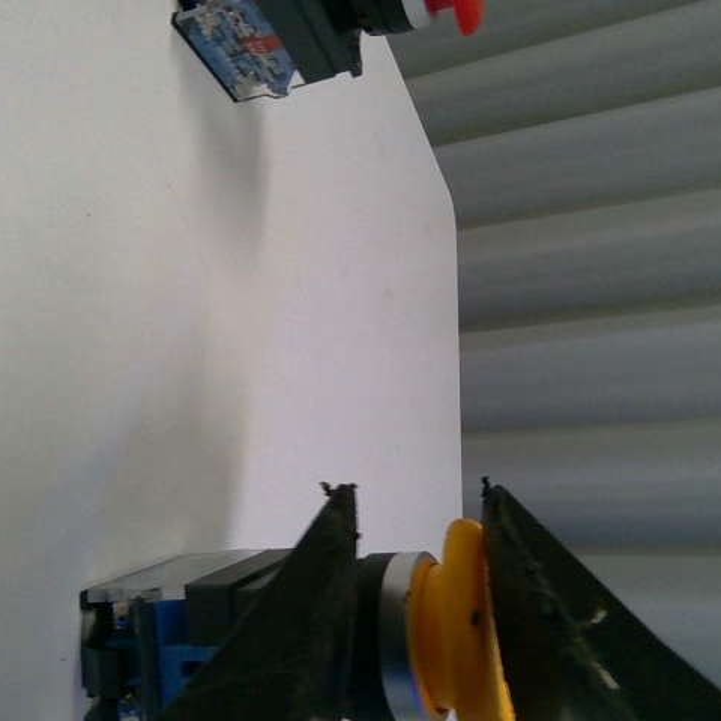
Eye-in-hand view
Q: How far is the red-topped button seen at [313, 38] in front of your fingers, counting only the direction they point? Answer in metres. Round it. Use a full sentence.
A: The axial distance from the jaws to the red-topped button seen at [313, 38] is 0.10 metres.
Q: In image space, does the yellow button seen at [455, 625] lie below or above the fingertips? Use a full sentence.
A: In the picture, the yellow button seen at [455, 625] is below the fingertips.
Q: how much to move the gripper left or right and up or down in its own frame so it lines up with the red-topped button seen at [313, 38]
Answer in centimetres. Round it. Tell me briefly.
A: Go 2 centimetres left and 7 centimetres up.
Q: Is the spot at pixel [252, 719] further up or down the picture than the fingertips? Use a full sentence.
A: In the picture, the spot at pixel [252, 719] appears further down.
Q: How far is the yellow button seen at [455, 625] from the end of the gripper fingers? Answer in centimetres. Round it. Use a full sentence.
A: The distance from the fingertips to the yellow button seen at [455, 625] is 2 centimetres.
